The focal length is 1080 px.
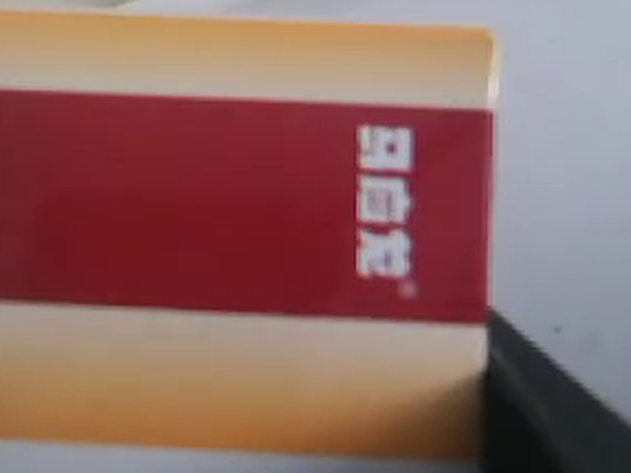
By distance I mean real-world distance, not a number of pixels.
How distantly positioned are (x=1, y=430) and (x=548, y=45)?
128 millimetres

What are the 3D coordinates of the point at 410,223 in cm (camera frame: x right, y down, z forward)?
(0.9, -0.1, 10.4)

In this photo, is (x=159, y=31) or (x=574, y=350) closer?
(x=159, y=31)

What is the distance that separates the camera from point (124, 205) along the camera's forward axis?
10.1 cm

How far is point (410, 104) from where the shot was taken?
0.103 m

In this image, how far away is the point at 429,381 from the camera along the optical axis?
0.346 feet

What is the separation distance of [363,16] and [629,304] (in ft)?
0.224

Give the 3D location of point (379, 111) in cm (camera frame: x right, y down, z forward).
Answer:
(0.6, -1.2, 10.3)

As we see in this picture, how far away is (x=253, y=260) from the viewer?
0.103 metres

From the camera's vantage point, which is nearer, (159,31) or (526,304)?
(159,31)

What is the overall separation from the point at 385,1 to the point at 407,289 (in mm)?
96

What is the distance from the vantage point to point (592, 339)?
201mm

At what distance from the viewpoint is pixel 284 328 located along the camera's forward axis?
0.103m

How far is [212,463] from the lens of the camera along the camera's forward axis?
0.104 m

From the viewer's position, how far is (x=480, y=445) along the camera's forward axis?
10.6 cm

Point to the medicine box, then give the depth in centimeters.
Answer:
(194, 262), 10.2 centimeters

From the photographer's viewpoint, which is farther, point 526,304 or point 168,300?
point 526,304

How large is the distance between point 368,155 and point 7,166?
0.034m
